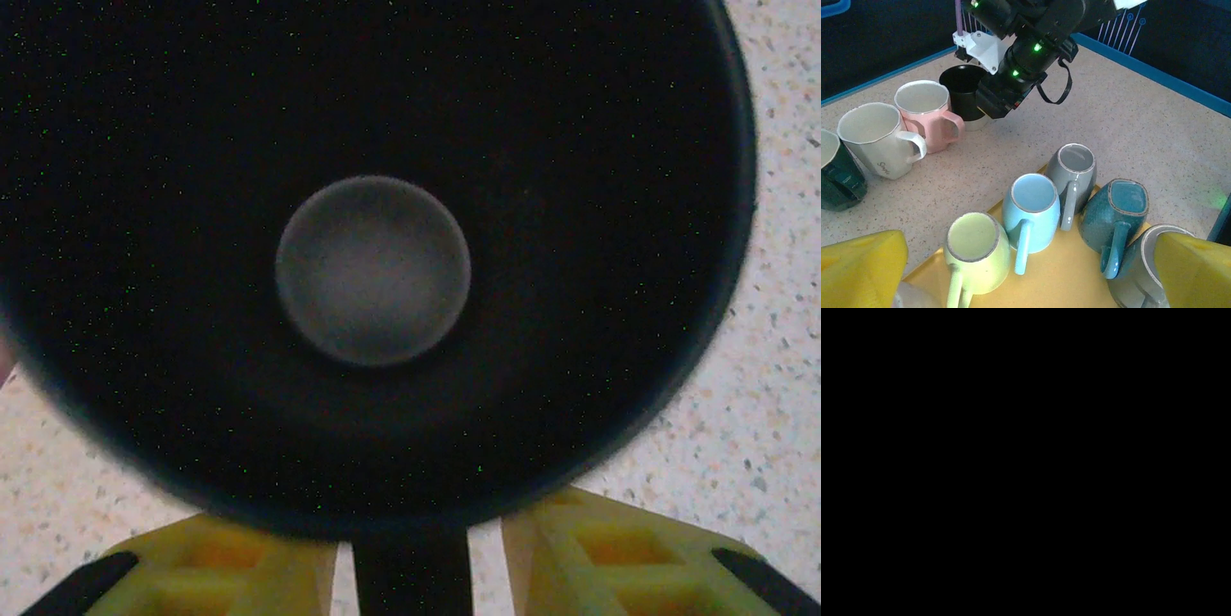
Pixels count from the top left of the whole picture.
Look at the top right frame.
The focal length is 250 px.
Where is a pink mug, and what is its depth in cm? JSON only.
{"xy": [926, 112], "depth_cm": 37.1}
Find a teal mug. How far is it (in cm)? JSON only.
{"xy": [1115, 212], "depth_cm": 29.2}
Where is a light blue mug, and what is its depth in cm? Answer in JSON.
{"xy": [1031, 203], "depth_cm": 29.2}
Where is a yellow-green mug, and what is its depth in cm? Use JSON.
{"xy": [978, 251], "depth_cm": 25.6}
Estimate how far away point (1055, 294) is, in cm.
32.4
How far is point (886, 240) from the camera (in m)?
0.082
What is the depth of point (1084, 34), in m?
0.792
